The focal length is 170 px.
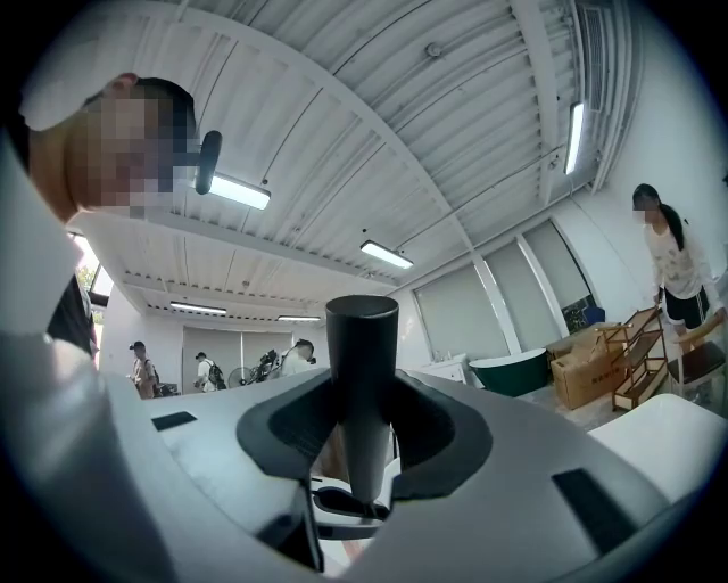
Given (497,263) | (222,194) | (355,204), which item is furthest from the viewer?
(497,263)

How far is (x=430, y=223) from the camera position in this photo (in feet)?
8.542

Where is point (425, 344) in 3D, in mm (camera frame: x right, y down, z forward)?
(1438, 1356, 3763)

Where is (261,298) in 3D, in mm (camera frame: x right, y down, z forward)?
(-2452, 300, 3721)

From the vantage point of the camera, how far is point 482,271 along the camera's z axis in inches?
126.94

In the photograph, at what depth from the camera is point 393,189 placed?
189.4cm

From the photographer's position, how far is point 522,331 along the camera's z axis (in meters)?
2.534

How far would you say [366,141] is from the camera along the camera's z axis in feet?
4.358

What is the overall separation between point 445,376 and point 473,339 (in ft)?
3.289

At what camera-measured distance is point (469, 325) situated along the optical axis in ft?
10.773

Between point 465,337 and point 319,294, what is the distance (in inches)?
141.52

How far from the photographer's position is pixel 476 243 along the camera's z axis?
121.75 inches

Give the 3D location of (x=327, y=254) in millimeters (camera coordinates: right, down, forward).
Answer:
(-629, -538, 2836)

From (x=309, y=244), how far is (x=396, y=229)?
1358 millimetres

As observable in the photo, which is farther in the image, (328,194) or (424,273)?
(424,273)

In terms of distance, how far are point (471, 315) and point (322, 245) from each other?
3.268 metres

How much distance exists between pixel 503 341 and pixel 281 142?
14.624ft

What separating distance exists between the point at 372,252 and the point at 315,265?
96.1cm

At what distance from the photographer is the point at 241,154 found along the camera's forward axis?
1126 millimetres

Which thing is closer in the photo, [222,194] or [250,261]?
[222,194]

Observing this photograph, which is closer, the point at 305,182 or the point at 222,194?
the point at 222,194

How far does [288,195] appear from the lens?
1.677 meters

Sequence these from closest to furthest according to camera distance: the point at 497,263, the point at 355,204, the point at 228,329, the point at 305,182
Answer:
the point at 305,182
the point at 355,204
the point at 497,263
the point at 228,329
